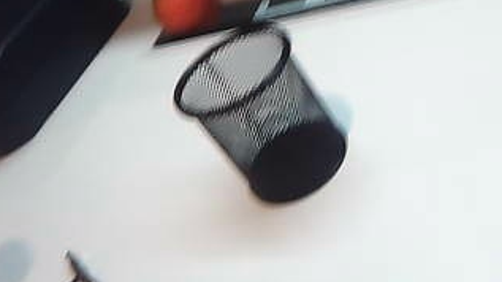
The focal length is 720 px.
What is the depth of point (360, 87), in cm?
57.4
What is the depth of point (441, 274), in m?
0.407
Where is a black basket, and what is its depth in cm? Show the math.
Position in the image: (300, 135)
Edge pixels: (211, 48), (328, 180)
Size in pixels = √((328 - 211)² + (180 - 48)²) = 176 px
True size ≈ 12.7 cm
Depth = focal length × true size / size in pixels = 720 × 12.7 / 176 = 52.0 cm
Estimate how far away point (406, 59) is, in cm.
57.3
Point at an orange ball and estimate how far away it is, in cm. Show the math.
Position in the image: (187, 7)
Edge pixels: (152, 3), (219, 3)
Size in pixels = 219 - 152 = 67 px
True size ≈ 7.2 cm
Depth = focal length × true size / size in pixels = 720 × 7.2 / 67 = 77.4 cm
